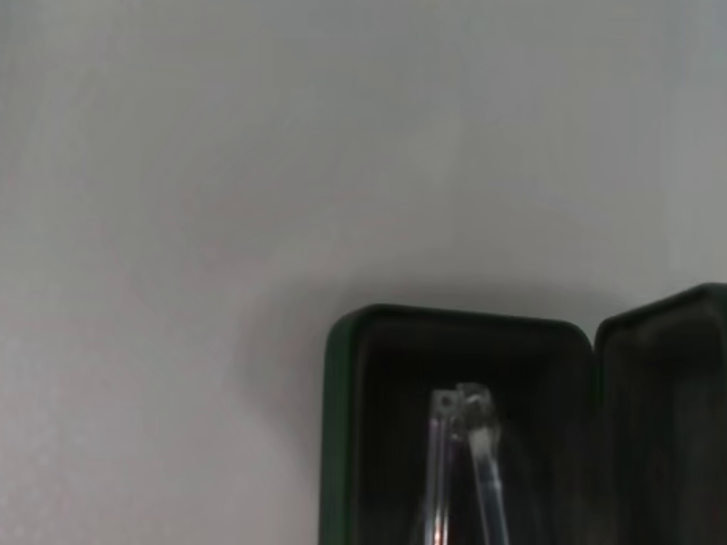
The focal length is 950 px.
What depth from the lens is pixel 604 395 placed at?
0.229m

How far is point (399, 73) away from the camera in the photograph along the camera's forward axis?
250mm

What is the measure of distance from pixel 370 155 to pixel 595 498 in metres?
0.098

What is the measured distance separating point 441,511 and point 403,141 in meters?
0.093

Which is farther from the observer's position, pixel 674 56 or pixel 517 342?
pixel 674 56

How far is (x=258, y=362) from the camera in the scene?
0.222 meters

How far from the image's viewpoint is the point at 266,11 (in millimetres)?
239

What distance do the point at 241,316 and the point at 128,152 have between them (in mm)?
46

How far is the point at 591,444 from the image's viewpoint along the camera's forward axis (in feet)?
0.751

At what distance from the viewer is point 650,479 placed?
0.205 meters

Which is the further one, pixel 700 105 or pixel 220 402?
pixel 700 105

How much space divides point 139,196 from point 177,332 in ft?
0.107

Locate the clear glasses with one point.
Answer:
[436,518]

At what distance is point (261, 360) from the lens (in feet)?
0.729

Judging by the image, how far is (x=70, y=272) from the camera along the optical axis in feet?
0.686

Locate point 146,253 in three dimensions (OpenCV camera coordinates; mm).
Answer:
(-50, -4, 216)

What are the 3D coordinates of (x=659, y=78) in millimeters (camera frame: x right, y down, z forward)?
(85, -56, 282)

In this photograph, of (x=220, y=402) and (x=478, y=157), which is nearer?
(x=220, y=402)
